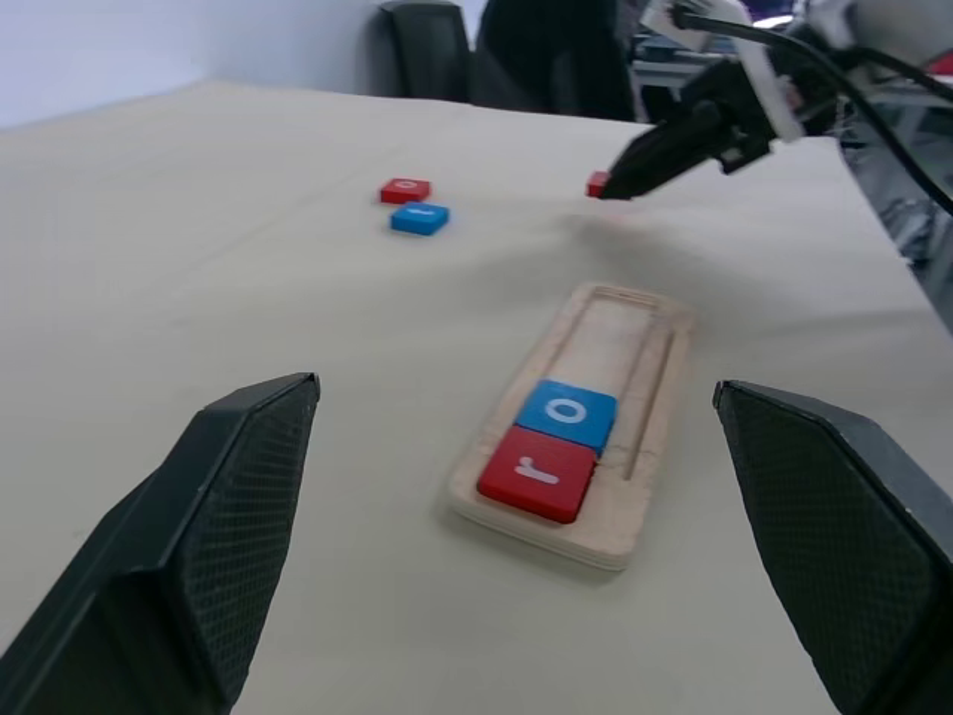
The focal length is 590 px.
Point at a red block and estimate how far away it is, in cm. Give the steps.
Position in the image: (538, 472)
Edge pixels: (491, 457), (586, 489)
Size in pixels = √((586 − 491)² + (489 − 457)²) = 100 px
Real size ≈ 3.1 cm
Distance from the camera = focal length × real size / size in pixels = 590 × 3.1 / 100 = 18.3 cm
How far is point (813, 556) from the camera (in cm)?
7.4
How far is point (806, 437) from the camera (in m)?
0.08
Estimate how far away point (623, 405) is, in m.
0.22
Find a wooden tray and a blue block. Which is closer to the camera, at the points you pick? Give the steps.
Wooden tray: at (617, 341), depth ≈ 26.0 cm
Blue block: at (560, 410), depth ≈ 20.7 cm
Depths: 20.7 < 26.0
Closer to the camera: blue block
